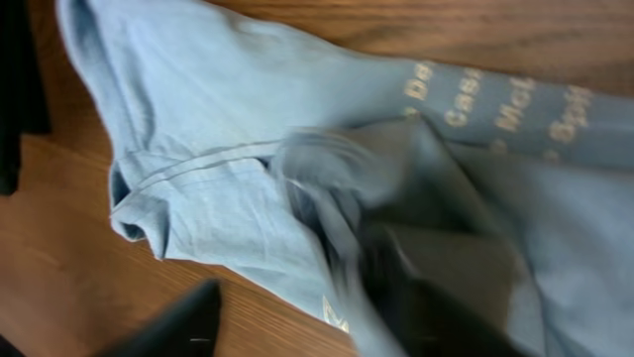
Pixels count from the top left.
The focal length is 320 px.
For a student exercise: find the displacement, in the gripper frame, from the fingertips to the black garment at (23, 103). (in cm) left by 28.2, up by 0.8, forward by 23.5
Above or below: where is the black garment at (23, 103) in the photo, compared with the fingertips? above
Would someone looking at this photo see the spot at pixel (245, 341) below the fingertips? yes
